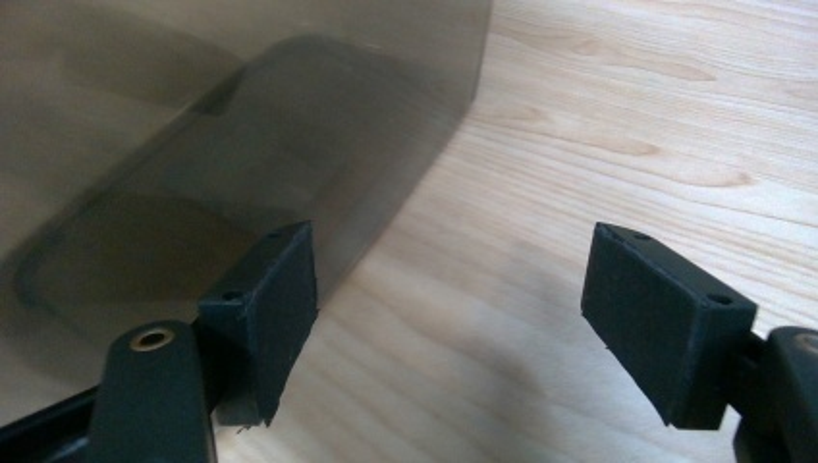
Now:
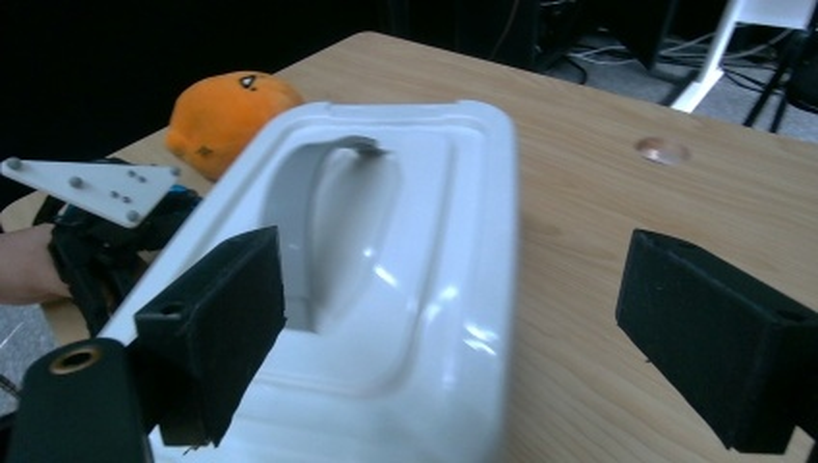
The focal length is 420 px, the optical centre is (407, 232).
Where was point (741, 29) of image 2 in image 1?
out of view
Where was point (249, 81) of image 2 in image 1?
out of view
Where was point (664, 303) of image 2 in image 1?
on the gripper
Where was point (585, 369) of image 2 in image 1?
[406, 290]
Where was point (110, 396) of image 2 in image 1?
on the gripper
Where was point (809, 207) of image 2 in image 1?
out of view
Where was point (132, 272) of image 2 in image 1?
out of view
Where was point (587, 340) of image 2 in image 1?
[414, 236]
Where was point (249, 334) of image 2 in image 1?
on the gripper
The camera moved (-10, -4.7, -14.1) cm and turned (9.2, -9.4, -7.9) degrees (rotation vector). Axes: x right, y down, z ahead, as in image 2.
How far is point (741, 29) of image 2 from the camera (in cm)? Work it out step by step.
Same point in image 1: out of view, so can't triangulate
Depth: about 170.8 cm
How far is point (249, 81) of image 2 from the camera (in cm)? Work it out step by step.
Same point in image 1: out of view, so can't triangulate
Depth: about 42.2 cm
